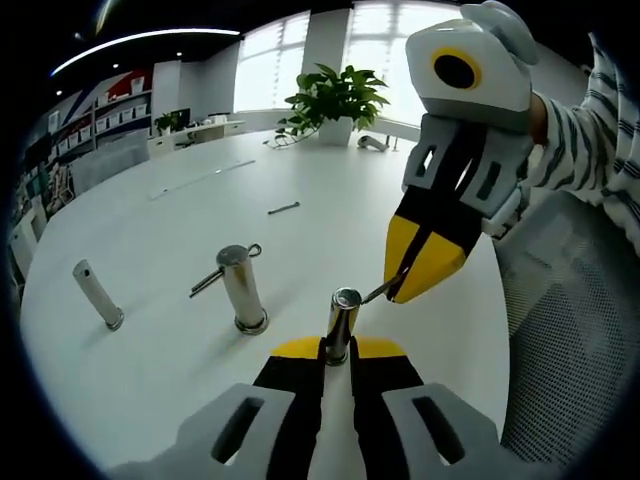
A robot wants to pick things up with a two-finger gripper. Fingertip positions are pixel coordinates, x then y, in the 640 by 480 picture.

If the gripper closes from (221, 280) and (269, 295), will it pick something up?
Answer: Yes

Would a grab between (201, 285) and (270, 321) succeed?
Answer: Yes

